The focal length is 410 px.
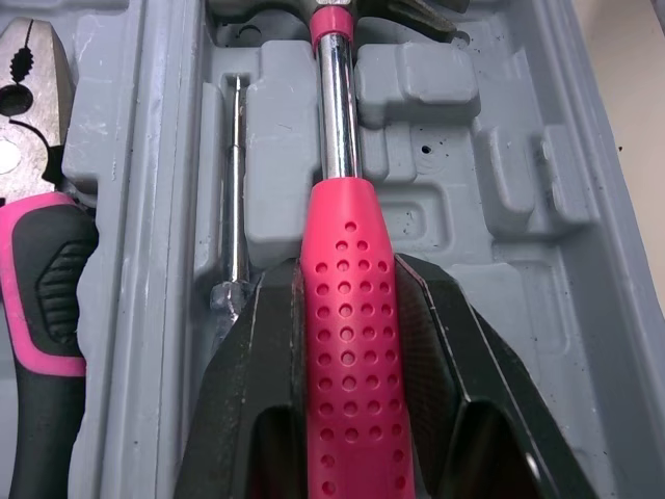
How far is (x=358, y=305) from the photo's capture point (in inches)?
3.38

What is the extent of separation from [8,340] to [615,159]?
165 millimetres

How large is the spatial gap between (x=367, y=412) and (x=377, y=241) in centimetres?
3.7

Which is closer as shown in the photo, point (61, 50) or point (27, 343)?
point (27, 343)

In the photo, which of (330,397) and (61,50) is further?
(61,50)

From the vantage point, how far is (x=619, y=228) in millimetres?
102

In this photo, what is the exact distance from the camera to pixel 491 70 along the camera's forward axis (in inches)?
4.88

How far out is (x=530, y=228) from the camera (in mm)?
111

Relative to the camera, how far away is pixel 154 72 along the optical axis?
0.361 ft

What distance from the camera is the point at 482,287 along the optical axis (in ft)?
0.328

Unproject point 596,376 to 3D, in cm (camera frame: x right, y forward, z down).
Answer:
(6.8, 10.3, 3.3)

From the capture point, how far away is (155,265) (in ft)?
0.319

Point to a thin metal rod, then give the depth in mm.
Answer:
[236, 188], 108 mm

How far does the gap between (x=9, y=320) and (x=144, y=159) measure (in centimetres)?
4.8

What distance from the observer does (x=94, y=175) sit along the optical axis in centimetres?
10.2

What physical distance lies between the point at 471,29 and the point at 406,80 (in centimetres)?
3.6

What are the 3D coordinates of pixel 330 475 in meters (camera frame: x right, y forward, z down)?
(0.000, 0.079, 0.044)

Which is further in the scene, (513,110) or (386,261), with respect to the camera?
(513,110)
